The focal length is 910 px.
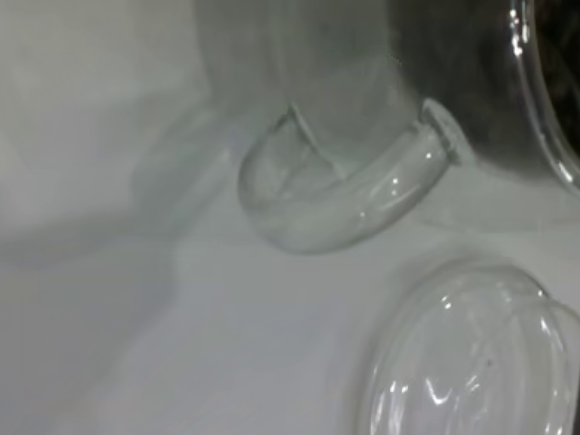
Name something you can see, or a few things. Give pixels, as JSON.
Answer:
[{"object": "glass cup", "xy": [353, 24]}]

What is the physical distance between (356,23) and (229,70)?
3.8cm

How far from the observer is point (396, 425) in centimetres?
26.2

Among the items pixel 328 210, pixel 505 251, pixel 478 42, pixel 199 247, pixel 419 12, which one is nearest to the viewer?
pixel 478 42

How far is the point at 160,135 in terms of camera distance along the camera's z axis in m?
0.207

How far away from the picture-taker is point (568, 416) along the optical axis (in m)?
0.319

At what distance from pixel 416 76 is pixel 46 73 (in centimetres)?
7.8

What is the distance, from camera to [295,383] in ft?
0.780

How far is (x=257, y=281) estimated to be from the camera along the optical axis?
0.227 m

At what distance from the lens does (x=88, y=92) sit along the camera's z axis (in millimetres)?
196

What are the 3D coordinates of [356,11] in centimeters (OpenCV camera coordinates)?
(1.7, -5.3, 23.2)

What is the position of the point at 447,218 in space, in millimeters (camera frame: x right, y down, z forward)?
(47, 0, 270)

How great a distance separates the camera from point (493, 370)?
0.288 metres

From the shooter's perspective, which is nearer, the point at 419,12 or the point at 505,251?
the point at 419,12

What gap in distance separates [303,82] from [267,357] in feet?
0.231

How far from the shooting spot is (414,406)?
0.874ft

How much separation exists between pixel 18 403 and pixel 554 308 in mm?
186

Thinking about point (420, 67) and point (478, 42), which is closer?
point (478, 42)
